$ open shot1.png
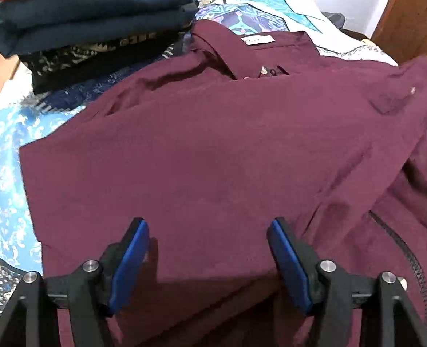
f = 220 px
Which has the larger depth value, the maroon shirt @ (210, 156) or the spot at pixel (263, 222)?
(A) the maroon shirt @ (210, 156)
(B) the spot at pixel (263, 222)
(A) the maroon shirt @ (210, 156)

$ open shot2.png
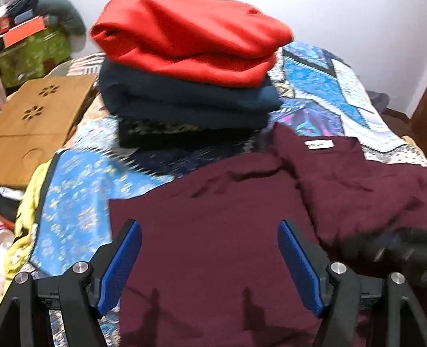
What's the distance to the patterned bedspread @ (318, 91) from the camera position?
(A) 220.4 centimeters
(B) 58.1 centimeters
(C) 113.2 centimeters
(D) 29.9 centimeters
(B) 58.1 centimeters

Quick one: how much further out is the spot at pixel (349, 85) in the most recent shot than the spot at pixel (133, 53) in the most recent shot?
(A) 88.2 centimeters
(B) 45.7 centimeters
(B) 45.7 centimeters

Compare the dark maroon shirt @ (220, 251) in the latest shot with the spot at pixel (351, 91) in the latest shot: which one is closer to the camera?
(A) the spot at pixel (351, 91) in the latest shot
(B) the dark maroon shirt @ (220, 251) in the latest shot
(B) the dark maroon shirt @ (220, 251) in the latest shot

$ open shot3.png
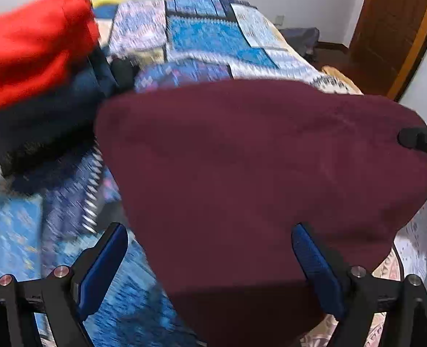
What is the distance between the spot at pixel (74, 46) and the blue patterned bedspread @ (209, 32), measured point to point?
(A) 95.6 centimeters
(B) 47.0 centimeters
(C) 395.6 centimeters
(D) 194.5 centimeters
(B) 47.0 centimeters

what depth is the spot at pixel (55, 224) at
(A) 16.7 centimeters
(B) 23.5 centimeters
(B) 23.5 centimeters

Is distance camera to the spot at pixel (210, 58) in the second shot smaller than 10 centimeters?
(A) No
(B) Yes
(A) No

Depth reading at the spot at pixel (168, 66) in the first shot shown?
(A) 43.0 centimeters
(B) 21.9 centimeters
(B) 21.9 centimeters

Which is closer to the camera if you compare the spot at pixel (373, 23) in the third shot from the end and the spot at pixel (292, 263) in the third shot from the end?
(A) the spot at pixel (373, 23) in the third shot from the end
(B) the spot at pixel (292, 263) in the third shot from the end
(B) the spot at pixel (292, 263) in the third shot from the end

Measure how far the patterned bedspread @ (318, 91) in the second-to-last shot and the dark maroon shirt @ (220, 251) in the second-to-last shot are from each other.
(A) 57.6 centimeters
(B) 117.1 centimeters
(A) 57.6 centimeters

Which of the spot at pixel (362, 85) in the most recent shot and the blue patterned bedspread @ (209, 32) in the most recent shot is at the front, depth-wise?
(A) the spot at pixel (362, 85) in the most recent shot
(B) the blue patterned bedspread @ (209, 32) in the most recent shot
(B) the blue patterned bedspread @ (209, 32) in the most recent shot

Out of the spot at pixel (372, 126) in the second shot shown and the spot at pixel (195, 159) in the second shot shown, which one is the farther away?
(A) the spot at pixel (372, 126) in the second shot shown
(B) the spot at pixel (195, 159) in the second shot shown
(A) the spot at pixel (372, 126) in the second shot shown

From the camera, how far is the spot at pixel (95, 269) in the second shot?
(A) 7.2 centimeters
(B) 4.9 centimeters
(A) 7.2 centimeters

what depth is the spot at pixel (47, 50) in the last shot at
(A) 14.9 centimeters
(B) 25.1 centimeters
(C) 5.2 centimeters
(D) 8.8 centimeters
(A) 14.9 centimeters

